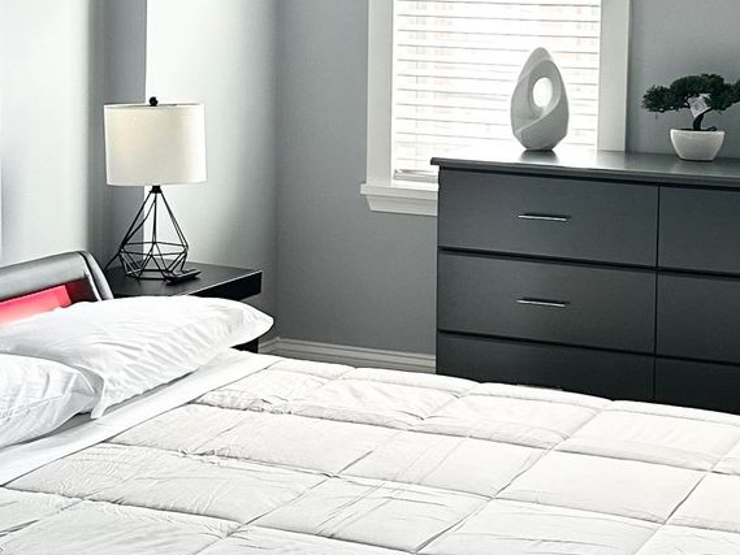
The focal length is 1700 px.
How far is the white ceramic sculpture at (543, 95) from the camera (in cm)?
512.1
